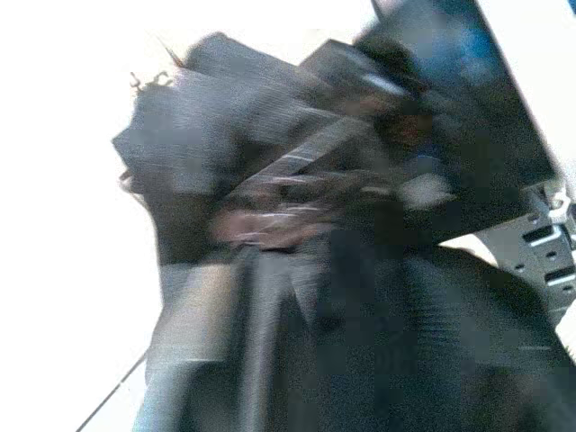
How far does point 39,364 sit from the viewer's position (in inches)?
55.29

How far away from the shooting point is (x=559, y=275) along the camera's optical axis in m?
0.36

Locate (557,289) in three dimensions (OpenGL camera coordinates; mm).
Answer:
(288, -71, -367)

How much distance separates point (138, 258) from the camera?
5.379ft

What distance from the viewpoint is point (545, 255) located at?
0.35 m

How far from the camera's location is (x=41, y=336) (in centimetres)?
141.2

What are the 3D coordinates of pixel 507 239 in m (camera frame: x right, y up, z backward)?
(0.220, -0.018, -0.345)

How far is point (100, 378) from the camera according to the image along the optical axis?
1.54 metres

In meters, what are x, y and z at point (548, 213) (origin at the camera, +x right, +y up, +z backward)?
(0.252, 0.008, -0.333)

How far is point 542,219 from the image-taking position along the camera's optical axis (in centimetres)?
33.4

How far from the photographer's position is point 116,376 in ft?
5.19

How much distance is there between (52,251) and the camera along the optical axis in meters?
1.44

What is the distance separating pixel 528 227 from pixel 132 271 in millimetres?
1613
